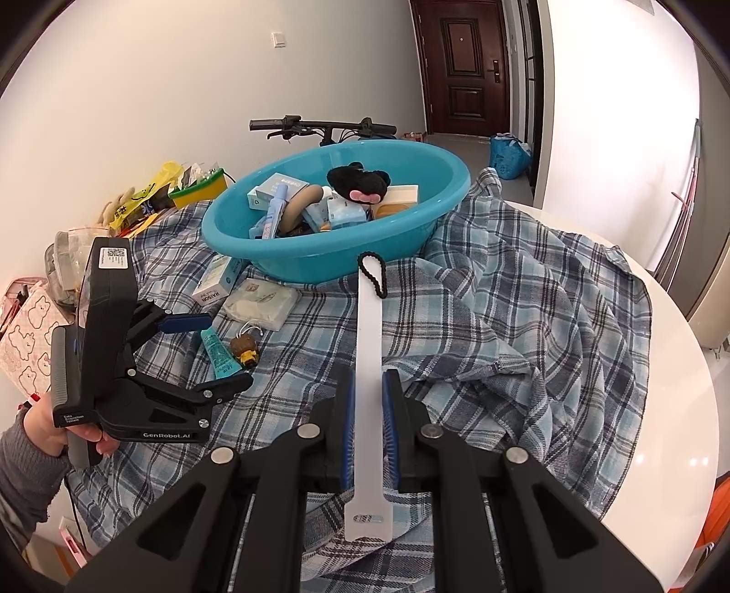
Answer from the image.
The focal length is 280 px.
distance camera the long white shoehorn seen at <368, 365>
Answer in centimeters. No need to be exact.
12 centimeters
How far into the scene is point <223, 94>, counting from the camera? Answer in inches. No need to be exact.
30 inches
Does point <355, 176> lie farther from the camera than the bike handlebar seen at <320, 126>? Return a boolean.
false
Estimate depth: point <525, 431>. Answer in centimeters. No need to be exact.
15 centimeters
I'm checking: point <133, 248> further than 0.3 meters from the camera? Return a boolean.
true
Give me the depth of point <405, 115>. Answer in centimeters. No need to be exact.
264 centimeters
